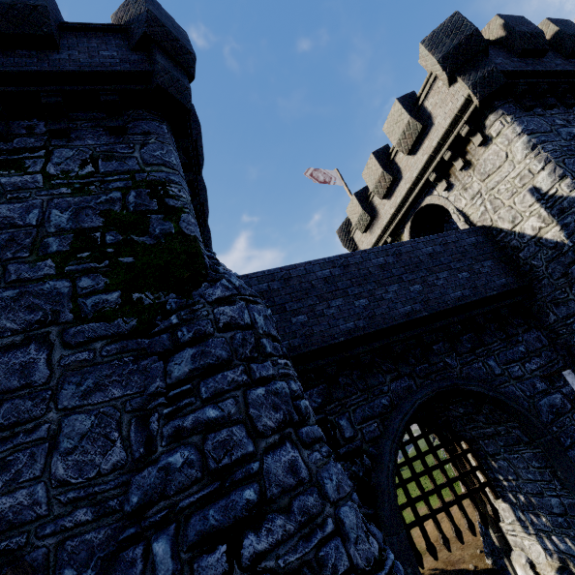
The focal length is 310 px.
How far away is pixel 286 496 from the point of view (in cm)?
346

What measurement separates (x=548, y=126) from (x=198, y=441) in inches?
506

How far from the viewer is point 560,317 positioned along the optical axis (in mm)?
9280

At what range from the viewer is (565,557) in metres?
8.08

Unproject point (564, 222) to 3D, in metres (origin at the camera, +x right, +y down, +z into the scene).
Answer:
(7.93, -1.85, 8.70)

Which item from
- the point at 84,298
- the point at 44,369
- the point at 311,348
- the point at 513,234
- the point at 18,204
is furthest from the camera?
the point at 513,234

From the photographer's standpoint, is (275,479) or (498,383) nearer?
(275,479)

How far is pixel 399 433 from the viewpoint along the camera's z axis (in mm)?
7226

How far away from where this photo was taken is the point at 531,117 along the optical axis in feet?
31.7

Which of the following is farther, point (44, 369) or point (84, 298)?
point (84, 298)

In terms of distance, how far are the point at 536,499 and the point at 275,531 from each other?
31.7ft

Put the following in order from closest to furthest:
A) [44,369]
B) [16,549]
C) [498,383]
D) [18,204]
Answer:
[16,549]
[44,369]
[18,204]
[498,383]

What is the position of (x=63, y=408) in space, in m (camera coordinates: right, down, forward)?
(-2.76, 1.49, 3.86)

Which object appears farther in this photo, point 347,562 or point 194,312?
point 194,312

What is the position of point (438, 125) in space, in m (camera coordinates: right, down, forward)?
(5.60, -6.00, 11.48)

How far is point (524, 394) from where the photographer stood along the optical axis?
847 centimetres

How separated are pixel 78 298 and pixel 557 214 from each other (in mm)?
11889

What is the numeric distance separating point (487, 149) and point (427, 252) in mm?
4185

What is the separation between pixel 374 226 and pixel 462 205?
5208 millimetres

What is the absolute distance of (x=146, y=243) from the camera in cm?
522

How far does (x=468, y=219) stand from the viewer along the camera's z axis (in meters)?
11.6

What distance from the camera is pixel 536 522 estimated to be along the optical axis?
8.70 m

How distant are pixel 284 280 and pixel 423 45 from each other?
31.9 feet
